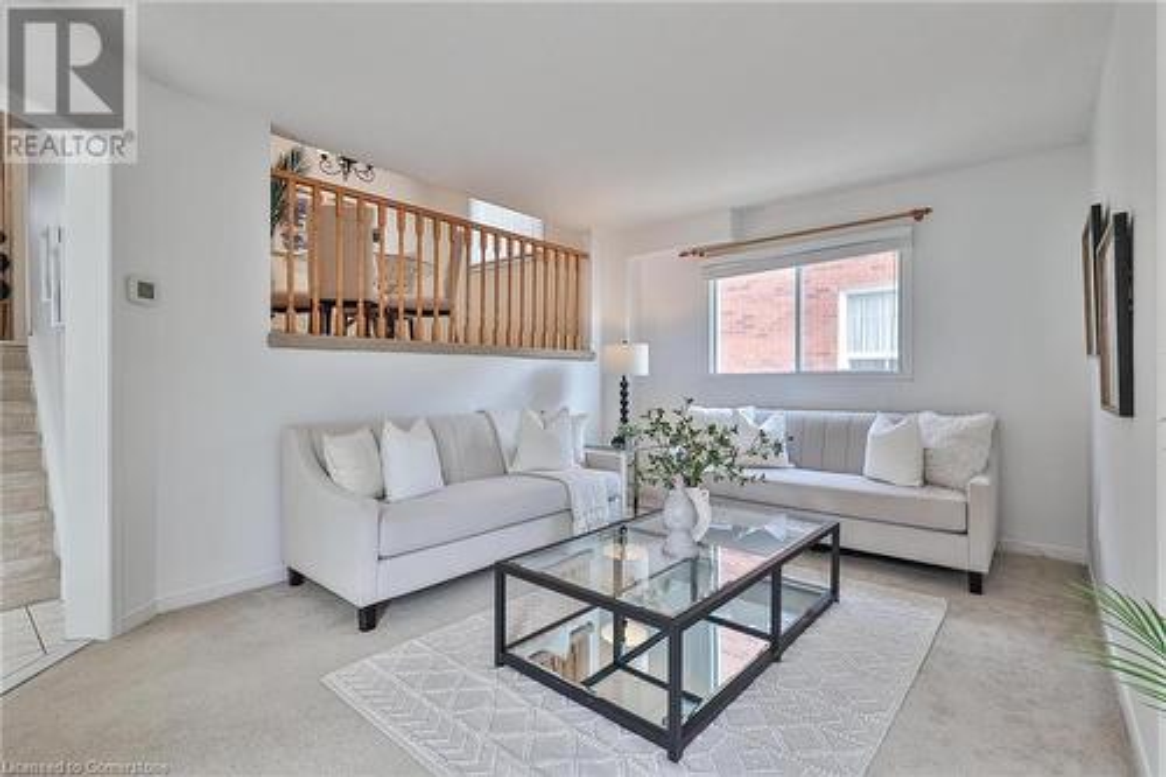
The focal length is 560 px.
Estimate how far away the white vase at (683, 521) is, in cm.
243.6
